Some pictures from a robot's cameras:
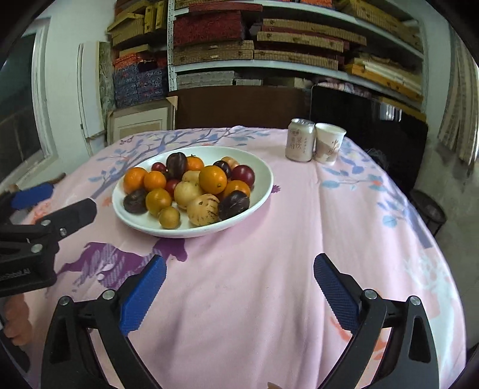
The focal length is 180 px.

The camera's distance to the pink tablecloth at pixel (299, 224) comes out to 24 centimeters.
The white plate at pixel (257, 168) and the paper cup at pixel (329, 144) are 18 centimeters apart.
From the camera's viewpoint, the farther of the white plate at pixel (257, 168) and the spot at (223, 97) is the spot at (223, 97).
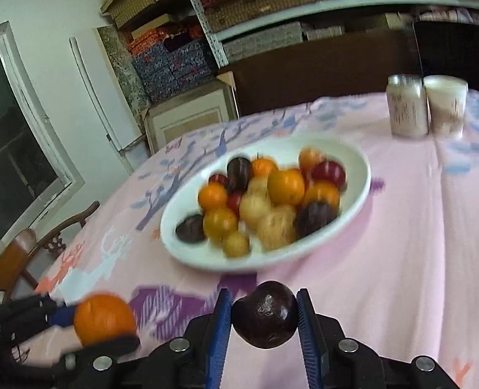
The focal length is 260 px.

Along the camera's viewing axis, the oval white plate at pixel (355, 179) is 26 centimeters out.
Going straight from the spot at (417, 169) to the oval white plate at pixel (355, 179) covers 9 centimeters.
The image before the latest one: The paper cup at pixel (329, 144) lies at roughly 35 centimeters from the camera.
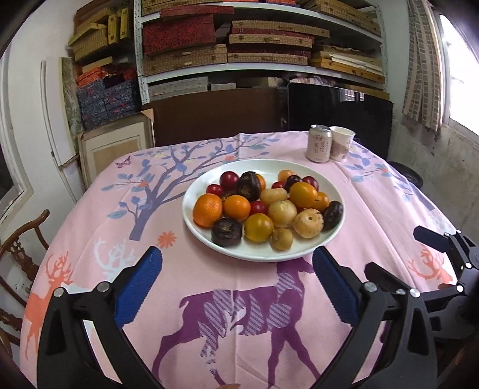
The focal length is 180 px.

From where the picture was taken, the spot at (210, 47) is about 83 centimeters away.
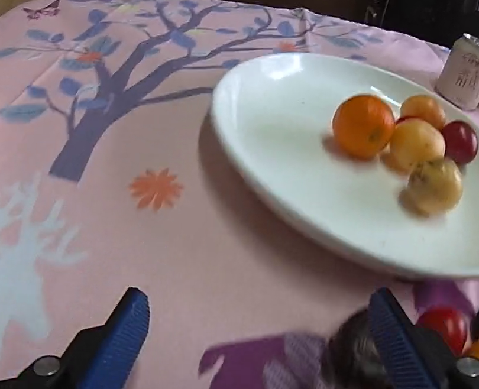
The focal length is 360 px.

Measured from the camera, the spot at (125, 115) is 26 centimeters away.
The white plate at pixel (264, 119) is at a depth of 27 centimeters.
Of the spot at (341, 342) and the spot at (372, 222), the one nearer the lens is the spot at (341, 342).
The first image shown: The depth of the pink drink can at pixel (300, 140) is 37 centimeters.
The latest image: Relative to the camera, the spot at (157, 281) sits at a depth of 17 centimeters.
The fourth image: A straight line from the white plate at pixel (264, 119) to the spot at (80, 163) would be 14 centimeters long.
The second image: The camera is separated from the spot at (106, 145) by 139 centimeters.
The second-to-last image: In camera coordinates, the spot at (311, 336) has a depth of 14 centimeters.
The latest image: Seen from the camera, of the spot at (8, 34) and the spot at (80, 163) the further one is the spot at (8, 34).
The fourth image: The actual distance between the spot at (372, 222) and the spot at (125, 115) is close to 19 centimeters.
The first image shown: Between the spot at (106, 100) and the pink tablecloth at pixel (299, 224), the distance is 171 centimeters.
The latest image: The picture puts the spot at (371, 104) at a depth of 24 centimeters.
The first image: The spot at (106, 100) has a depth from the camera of 106 centimeters.
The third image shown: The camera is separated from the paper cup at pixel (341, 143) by 41 centimeters.
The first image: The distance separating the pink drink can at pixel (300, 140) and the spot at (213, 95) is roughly 91 centimeters.
